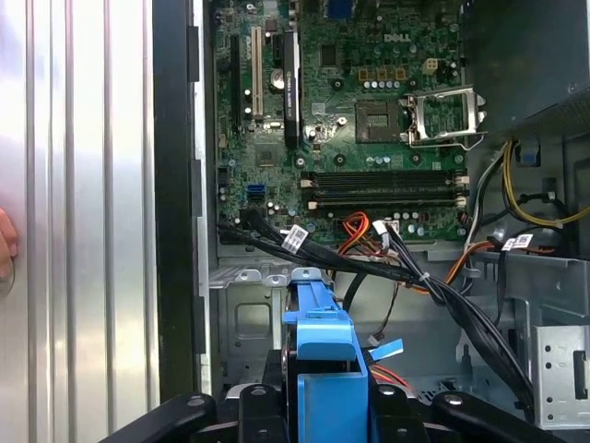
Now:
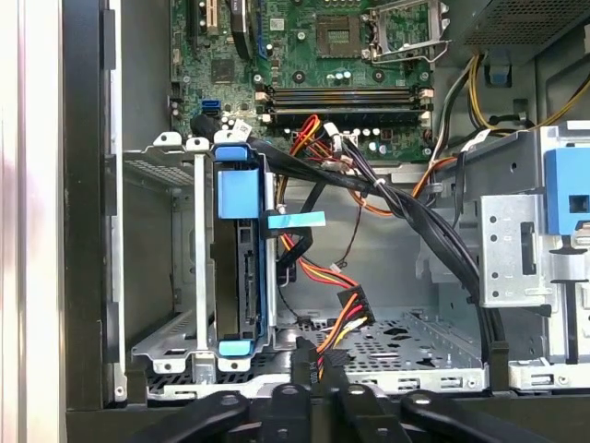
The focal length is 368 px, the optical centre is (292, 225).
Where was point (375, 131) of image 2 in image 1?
[414, 215]
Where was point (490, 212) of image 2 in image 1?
[545, 342]
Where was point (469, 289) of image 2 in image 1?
[517, 394]
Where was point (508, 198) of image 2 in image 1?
[562, 330]
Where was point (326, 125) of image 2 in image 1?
[375, 224]
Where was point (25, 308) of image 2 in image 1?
[75, 380]
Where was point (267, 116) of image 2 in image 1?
[313, 204]
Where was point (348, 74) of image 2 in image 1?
[387, 158]
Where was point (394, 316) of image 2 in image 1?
[429, 386]
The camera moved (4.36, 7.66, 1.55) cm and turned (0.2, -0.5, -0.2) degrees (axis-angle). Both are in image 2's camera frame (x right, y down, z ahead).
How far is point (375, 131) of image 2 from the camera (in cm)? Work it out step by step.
Match in image 1: (414, 215)
Lens distortion: small
Corrected for the turn = (414, 215) rotated by (-0.2, 0.5, 0.2) degrees = (418, 217)
Shift in y = 217 − 131 = 86 px
Pixels from centre = 217 − 225 = -8 px
Depth = (focal length × move down − pixels from centre × move ahead) ÷ shift = (368 × 7.66 − (-8) × 1.55) ÷ 86 = (2818.88 − (-12.4)) ÷ 86 = 2831.28 ÷ 86 = 32.9 cm
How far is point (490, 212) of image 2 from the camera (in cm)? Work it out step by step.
Match in image 1: (545, 342)
Lens distortion: small
Corrected for the turn = (545, 342) rotated by (-0.2, 0.5, 0.2) degrees = (550, 345)
Shift in y = 345 − 212 = 133 px
Pixels from centre = 345 − 225 = 120 px
Depth = (focal length × move down − pixels from centre × move ahead) ÷ shift = (368 × 7.66 − 120 × 1.55) ÷ 133 = (2818.88 − 186) ÷ 133 = 2632.88 ÷ 133 = 19.8 cm
